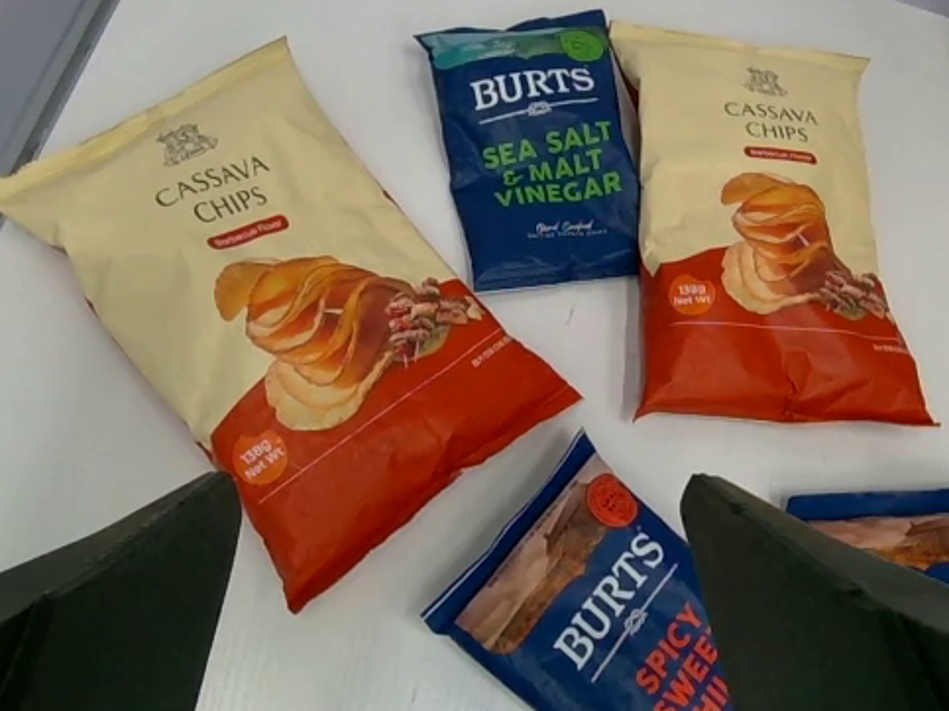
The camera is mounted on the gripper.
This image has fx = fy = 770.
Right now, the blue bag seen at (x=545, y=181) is 37.8 cm from the gripper tips.
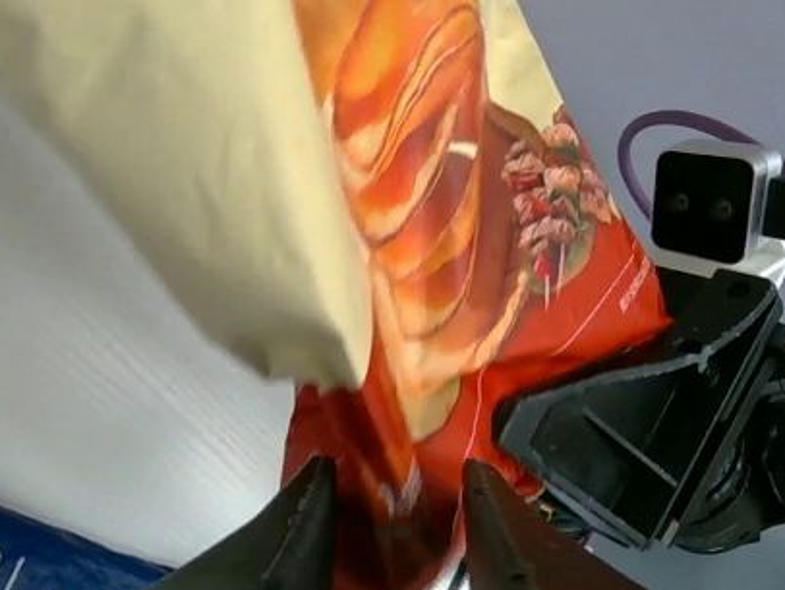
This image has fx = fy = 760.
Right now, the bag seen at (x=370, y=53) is 8.6 cm from the gripper tips.
